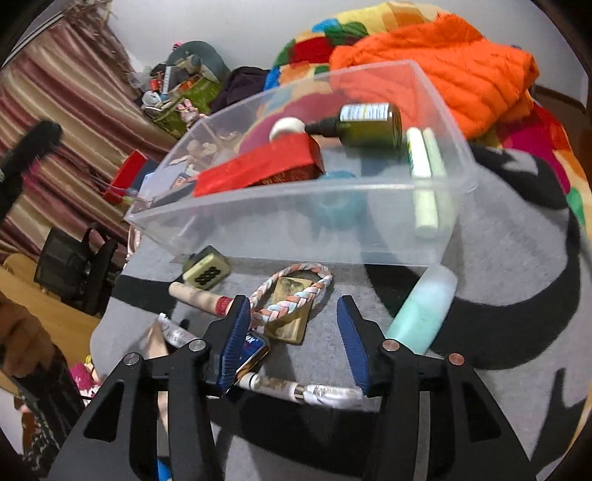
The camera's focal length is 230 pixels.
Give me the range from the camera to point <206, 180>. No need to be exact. 22 centimetres
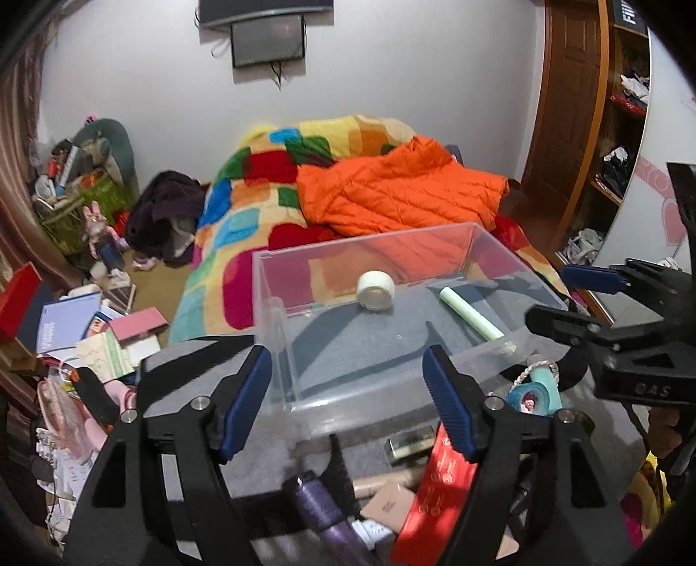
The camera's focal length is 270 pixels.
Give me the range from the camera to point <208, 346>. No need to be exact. 25 centimetres
